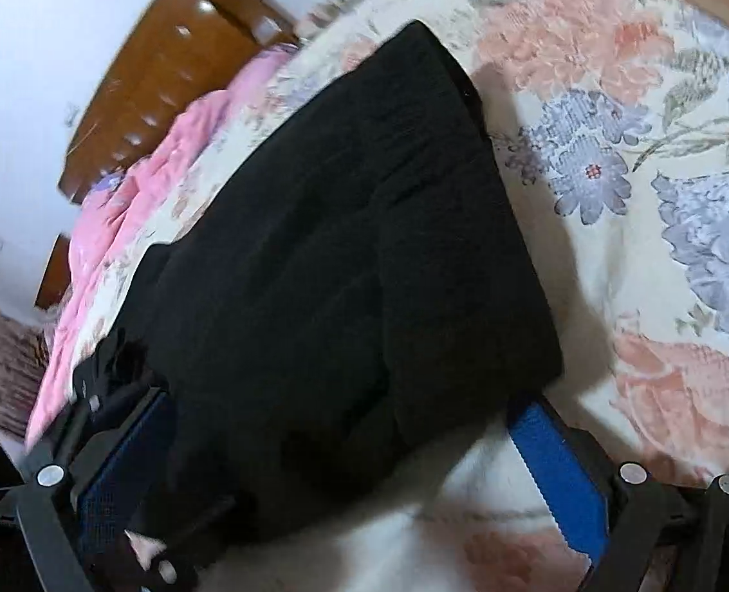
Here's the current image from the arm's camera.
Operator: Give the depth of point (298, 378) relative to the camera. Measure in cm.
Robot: 15.8 cm
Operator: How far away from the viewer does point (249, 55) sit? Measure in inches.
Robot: 57.1 in
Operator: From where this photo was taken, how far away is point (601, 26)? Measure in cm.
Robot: 14.2 cm
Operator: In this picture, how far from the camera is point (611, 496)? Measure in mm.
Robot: 63 mm
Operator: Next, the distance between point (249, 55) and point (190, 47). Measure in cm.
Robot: 30.0 cm
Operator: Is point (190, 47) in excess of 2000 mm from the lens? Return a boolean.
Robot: false
